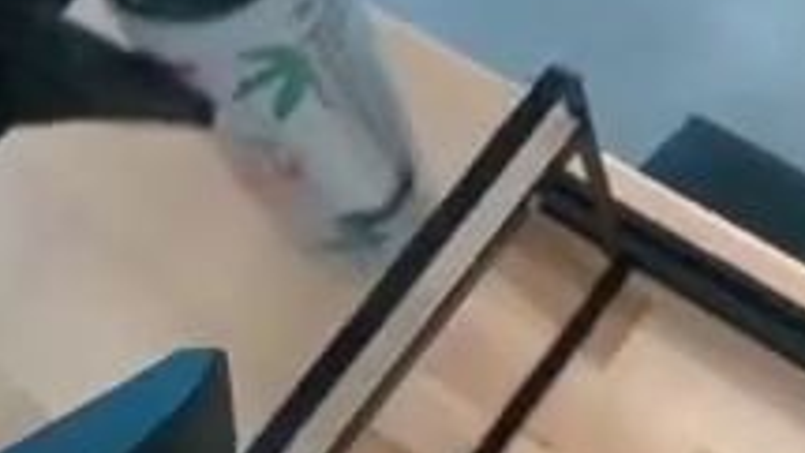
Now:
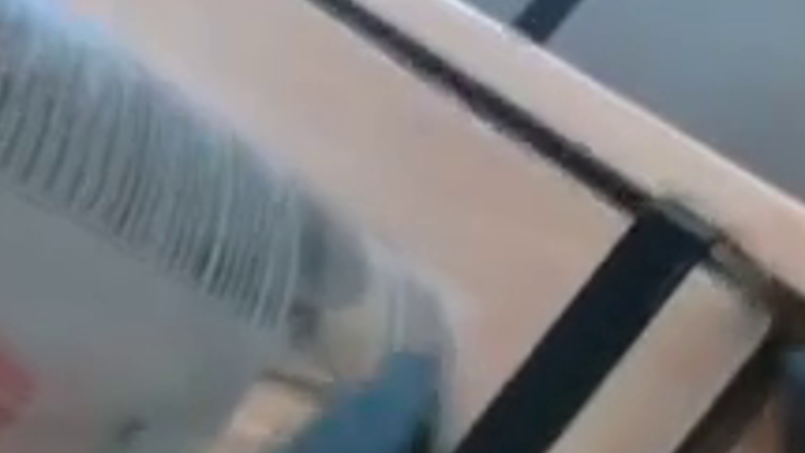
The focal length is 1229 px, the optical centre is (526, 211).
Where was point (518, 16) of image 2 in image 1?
out of view
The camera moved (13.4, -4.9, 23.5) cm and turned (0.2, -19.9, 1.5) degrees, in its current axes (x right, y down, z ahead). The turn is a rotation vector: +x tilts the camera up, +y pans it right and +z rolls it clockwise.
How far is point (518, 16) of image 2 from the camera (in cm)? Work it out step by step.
In image 1: out of view, so can't triangulate
Depth by eye: about 166.1 cm
